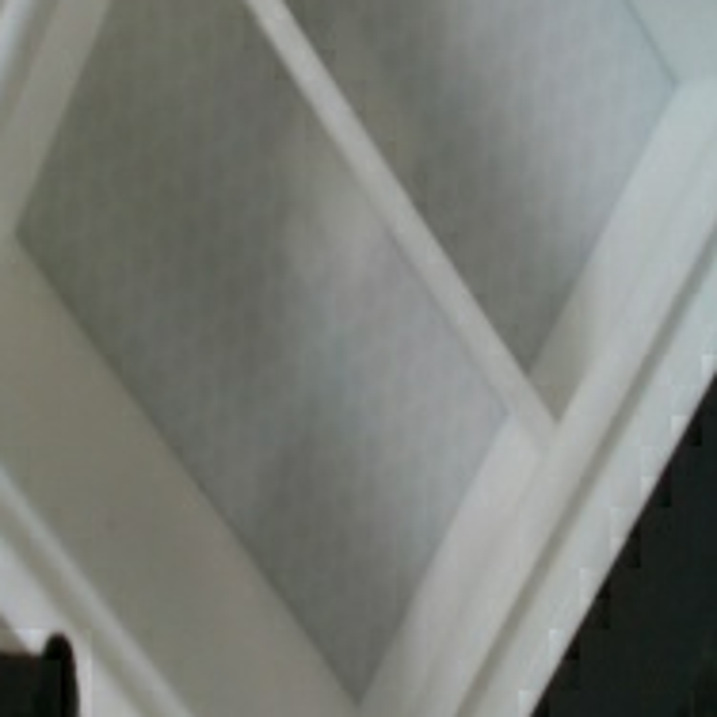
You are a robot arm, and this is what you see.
the point at column 112, row 55 depth: 0.147 metres
depth to the point at column 242, row 486: 0.159 metres
d(the point at column 596, row 329, the point at column 566, row 619): 0.044 metres
